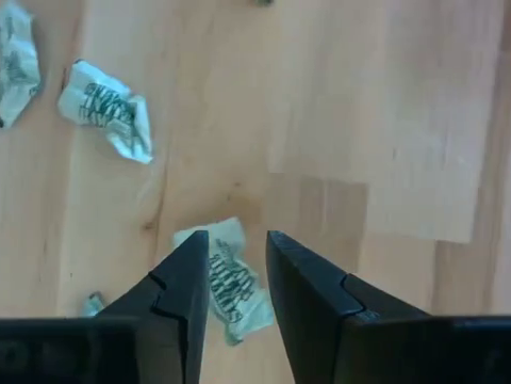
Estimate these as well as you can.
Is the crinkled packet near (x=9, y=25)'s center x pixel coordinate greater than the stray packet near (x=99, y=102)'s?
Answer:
no
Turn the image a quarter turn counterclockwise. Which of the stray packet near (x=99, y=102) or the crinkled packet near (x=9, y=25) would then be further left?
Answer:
the crinkled packet
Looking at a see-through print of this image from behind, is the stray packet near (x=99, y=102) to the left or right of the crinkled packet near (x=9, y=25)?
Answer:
left
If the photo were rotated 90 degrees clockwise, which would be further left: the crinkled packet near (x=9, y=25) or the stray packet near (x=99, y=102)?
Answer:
the stray packet
